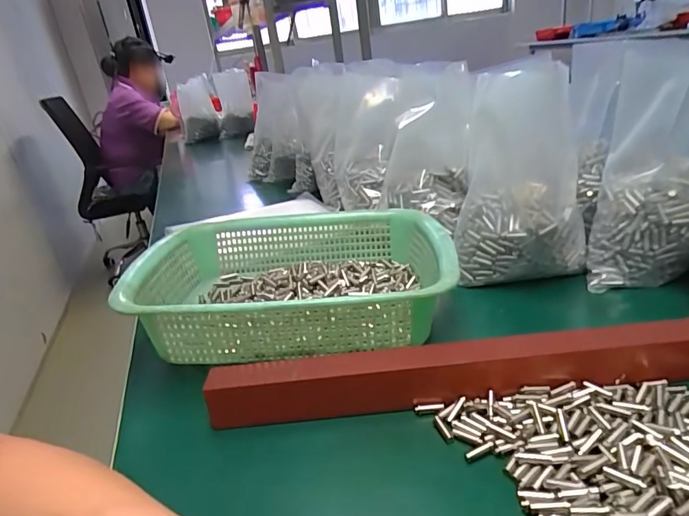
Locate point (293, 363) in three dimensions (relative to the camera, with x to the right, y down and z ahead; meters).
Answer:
(-0.039, 0.079, 0.349)

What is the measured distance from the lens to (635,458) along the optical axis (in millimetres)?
274

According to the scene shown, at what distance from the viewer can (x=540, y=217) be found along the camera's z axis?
46.3 cm

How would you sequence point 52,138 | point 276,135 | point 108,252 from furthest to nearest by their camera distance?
point 108,252, point 52,138, point 276,135

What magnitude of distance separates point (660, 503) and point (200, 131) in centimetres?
160.9

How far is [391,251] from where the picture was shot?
1.797 ft

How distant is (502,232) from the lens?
46.5 centimetres

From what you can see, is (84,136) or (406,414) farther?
(84,136)

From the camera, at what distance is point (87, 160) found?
2.100m

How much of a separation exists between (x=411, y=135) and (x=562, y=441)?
368 millimetres

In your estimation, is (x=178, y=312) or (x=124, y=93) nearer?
(x=178, y=312)

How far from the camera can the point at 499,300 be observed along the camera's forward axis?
1.649 feet

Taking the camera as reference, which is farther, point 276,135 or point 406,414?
point 276,135

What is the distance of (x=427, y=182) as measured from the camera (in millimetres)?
555

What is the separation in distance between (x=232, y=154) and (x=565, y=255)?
1323mm

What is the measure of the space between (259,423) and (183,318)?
102 mm

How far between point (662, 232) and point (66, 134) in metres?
2.267

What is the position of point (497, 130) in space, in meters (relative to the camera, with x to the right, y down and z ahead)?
(0.173, -0.144, 0.523)

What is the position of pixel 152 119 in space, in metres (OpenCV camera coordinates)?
(-0.861, -0.618, 2.071)

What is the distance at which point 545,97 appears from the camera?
1.582ft

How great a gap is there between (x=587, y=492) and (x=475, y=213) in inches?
11.75

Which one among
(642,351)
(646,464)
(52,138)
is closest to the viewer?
(646,464)

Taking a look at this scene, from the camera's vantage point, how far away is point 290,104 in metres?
0.914
